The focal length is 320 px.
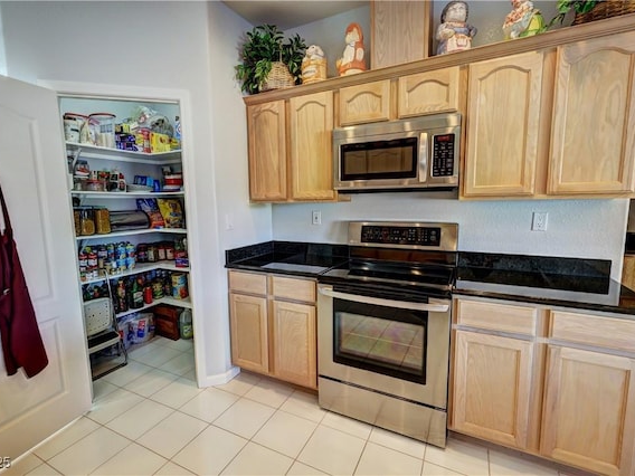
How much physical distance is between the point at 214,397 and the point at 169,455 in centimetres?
54

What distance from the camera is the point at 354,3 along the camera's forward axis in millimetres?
2272

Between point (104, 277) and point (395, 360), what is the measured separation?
89.9 inches

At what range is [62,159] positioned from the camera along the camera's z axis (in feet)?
6.10

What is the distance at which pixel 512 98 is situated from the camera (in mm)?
1713

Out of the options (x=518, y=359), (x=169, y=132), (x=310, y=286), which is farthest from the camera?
(x=169, y=132)

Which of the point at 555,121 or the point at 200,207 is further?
the point at 200,207

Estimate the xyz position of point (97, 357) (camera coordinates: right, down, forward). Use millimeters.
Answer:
(-1963, 1063, 2740)

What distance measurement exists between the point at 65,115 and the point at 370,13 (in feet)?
7.33

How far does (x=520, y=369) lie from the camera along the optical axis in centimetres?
160

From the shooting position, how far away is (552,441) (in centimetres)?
159

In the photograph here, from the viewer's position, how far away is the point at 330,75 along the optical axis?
8.19 ft

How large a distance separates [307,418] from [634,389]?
165 cm

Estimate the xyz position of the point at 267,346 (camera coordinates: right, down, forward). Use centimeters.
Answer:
(-37, 80, 230)

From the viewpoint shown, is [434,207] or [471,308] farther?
[434,207]

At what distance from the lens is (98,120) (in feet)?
7.97

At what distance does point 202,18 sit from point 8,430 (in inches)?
106

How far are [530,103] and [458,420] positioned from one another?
172 centimetres

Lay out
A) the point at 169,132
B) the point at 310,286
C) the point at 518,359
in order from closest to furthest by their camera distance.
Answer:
the point at 518,359, the point at 310,286, the point at 169,132

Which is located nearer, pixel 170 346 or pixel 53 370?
pixel 53 370

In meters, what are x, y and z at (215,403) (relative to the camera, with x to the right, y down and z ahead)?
(-0.72, 1.16, 2.18)

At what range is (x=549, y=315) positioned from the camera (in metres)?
1.52

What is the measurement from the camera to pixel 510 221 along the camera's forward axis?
203 centimetres
